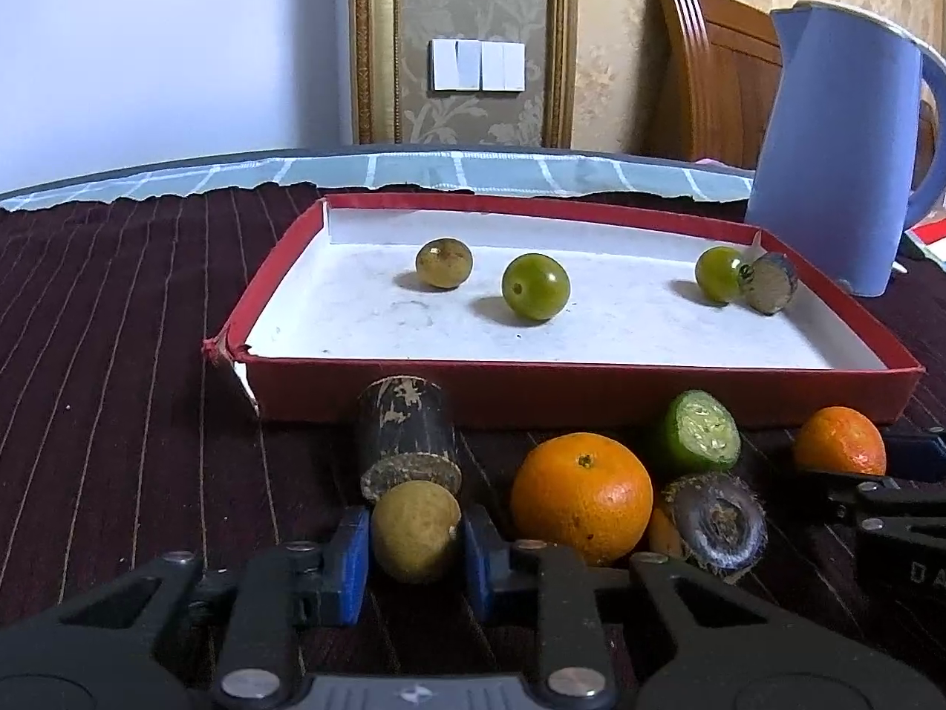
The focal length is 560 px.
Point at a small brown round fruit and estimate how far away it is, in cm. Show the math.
Position in the image: (413, 520)
Edge pixels: (415, 480), (415, 583)
Span in the image = 583 - 480 = 103 px
Real span: about 2.7 cm
Depth = focal length * real span / span in the image = 560 * 2.7 / 103 = 14.7 cm
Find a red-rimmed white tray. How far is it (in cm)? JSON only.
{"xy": [336, 313], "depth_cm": 27.8}
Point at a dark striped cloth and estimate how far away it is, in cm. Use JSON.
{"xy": [30, 430], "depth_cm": 20.5}
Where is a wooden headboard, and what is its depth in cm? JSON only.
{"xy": [719, 88], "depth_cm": 91.4}
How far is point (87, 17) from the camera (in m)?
0.643
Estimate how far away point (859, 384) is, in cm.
18.9
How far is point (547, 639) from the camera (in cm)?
7.1
